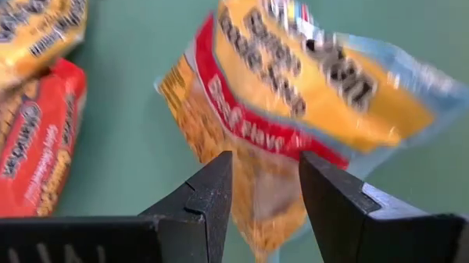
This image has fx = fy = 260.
[INFO] gripper tip distance to the packet seen at (41, 107): 163mm
